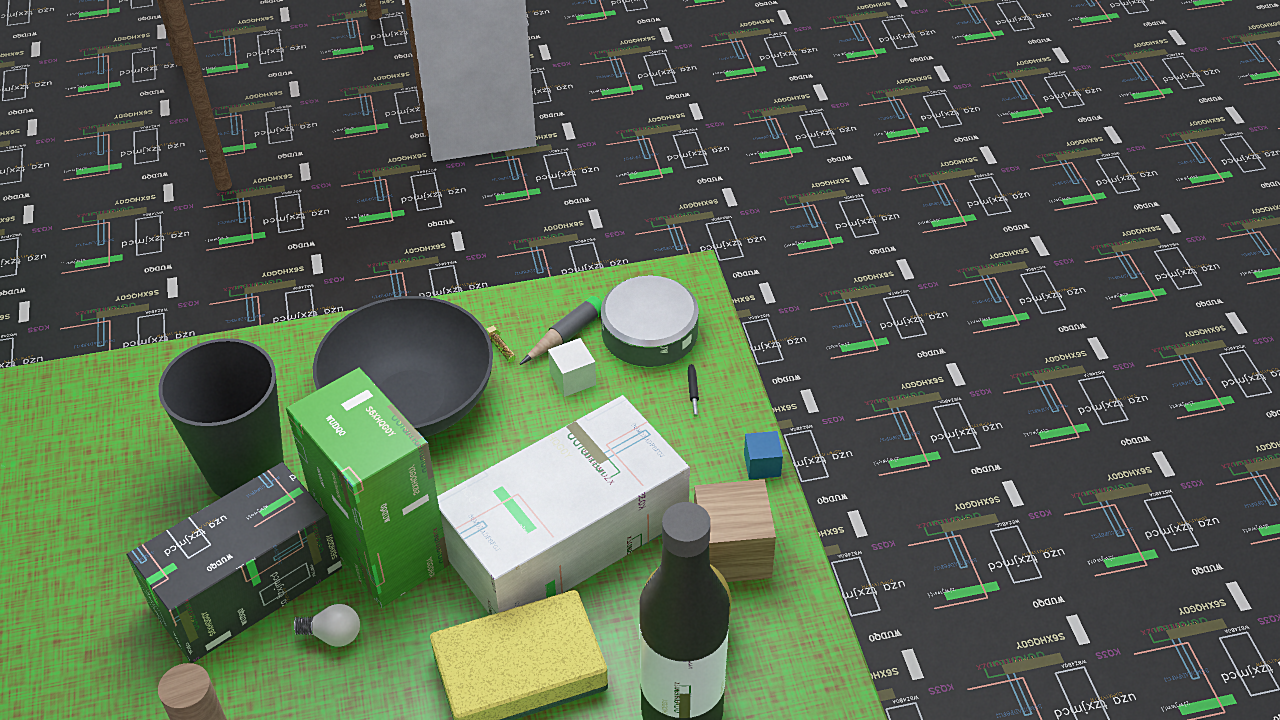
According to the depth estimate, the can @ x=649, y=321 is 1.4 m from the camera.
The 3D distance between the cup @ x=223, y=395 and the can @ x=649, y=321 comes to 0.4 m.
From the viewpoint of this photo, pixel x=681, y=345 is 1.4 m away.
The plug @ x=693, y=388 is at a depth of 1.3 m.
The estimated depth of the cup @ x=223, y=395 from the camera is 1.3 m.
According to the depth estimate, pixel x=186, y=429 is 1.2 m from the camera.
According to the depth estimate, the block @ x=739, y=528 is 1.2 m from the camera.
